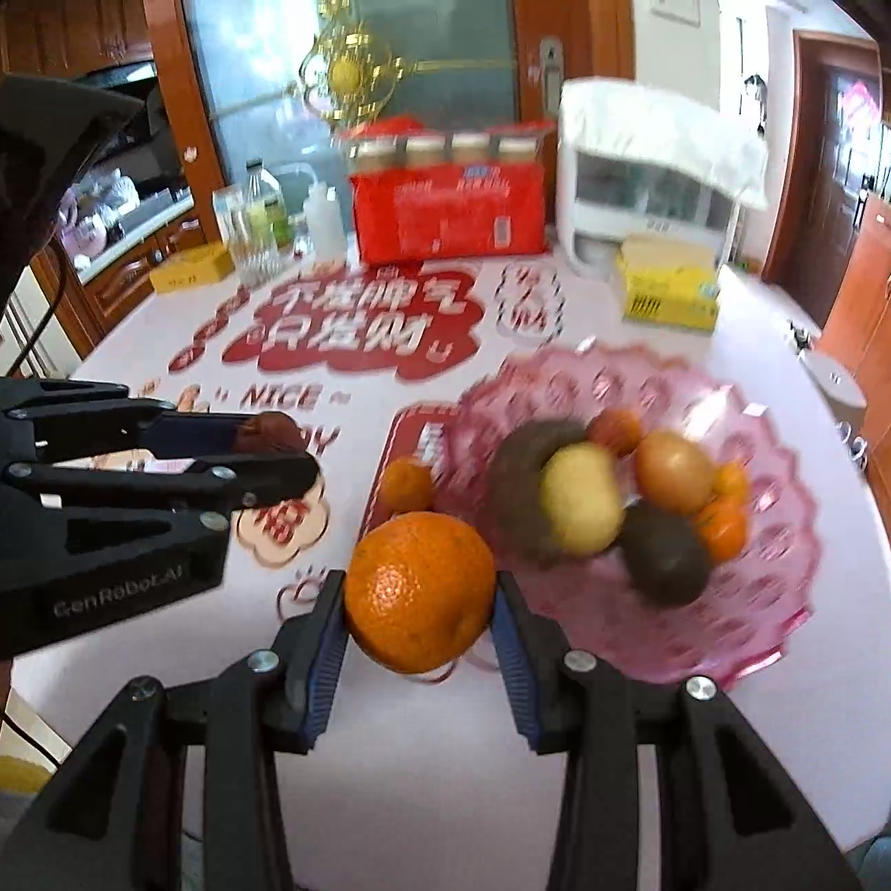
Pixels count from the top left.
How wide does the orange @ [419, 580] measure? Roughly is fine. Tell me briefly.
About 40 mm, judging by the image.

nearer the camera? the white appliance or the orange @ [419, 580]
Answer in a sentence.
The nearer one is the orange.

